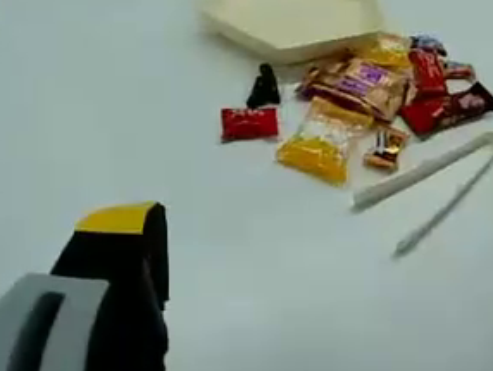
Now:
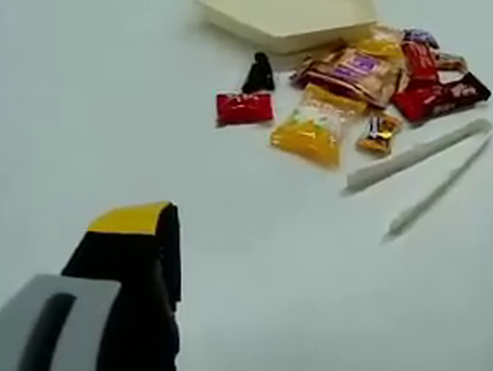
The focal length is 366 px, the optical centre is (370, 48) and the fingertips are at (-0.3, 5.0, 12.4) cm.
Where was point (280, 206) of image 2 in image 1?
[286, 225]
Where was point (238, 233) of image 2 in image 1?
[244, 252]
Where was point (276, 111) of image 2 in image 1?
[282, 126]
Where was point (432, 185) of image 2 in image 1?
[439, 202]
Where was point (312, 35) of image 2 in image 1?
[318, 45]
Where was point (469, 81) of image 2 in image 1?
[478, 92]
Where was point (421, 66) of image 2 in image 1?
[429, 76]
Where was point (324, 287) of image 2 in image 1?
[331, 306]
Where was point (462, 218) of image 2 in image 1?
[469, 235]
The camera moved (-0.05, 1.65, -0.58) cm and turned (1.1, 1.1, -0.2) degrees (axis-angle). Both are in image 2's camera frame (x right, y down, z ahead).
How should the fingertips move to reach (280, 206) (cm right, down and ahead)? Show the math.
Match in image 1: (286, 225)
Lens distortion: too large to triangulate
Depth by eye: about 21.3 cm
Right of the camera: about -5.8 cm
Down from the camera: about 10.0 cm
From the fingertips = (right, down, depth) - fingertips = (-5.8, 10.0, 21.3) - (-0.3, 5.0, 12.4) = (-5.5, 5.0, 8.9) cm
Between the fingers? no
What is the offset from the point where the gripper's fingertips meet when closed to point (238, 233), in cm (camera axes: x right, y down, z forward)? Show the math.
Match in image 1: (244, 252)
Lens distortion: too large to triangulate
Depth by eye: about 18.8 cm
Right of the camera: about -7.9 cm
Down from the camera: about 11.1 cm
From the fingertips = (right, down, depth) - fingertips = (-7.9, 11.1, 18.8) - (-0.3, 5.0, 12.4) = (-7.6, 6.1, 6.4) cm
Between the fingers? no
